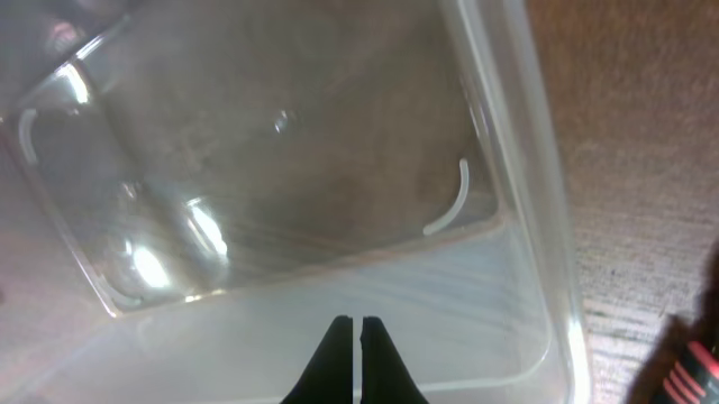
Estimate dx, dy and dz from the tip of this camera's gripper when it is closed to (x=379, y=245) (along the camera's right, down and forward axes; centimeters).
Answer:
(1.2, -1.2, 9.3)

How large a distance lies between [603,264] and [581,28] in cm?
9.7

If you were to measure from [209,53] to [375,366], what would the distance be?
178 mm

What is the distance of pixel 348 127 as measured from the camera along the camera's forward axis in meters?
0.174

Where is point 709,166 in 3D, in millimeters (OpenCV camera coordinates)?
(131, -13, 134)

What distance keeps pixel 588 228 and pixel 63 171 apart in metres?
0.316

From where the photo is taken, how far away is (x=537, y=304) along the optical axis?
0.170 meters

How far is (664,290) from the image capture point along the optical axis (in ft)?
0.495

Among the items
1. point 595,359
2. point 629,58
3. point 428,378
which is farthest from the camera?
point 428,378

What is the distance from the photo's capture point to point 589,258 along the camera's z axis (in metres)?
0.157

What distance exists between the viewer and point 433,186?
17.0 centimetres

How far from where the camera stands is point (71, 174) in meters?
0.246

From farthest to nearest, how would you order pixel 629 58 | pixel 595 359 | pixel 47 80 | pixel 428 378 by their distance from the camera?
pixel 47 80 → pixel 428 378 → pixel 595 359 → pixel 629 58

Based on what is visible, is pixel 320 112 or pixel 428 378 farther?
pixel 428 378

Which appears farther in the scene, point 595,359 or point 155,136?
point 155,136

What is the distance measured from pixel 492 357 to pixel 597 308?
5.5 centimetres

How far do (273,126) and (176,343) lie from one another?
185 millimetres

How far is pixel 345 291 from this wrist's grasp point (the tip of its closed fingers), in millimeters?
109

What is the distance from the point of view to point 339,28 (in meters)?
0.161

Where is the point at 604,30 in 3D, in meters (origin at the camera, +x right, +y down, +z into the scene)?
(0.091, -0.062, 0.132)

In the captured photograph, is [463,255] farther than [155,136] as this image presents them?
No

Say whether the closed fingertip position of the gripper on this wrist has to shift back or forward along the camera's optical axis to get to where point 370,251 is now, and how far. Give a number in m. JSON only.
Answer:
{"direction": "forward", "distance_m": 0.096}

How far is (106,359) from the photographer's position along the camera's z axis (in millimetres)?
301

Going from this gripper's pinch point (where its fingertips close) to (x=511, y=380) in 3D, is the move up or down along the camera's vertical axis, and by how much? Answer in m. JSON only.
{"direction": "down", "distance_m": 0.058}

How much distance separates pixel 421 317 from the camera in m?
0.192

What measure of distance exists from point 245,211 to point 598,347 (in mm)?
190

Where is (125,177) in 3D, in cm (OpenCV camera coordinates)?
(-14.8, -1.5, 23.1)
